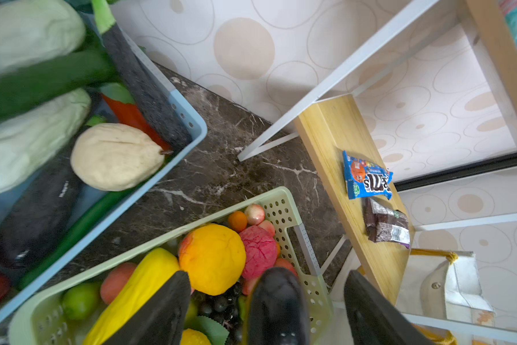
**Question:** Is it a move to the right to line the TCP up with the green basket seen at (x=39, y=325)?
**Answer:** Nope

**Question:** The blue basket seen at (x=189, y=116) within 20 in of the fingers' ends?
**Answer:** Yep

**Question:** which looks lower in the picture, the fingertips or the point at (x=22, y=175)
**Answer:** The fingertips

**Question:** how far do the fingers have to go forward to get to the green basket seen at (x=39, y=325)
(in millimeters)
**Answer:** 20 mm

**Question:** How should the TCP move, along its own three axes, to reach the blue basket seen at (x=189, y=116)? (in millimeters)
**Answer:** Left: 98 mm / up: 36 mm / forward: 196 mm

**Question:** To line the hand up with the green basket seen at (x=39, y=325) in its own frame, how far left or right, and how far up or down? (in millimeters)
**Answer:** Left: 167 mm / down: 70 mm

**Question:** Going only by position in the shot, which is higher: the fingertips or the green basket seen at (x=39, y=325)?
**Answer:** The fingertips

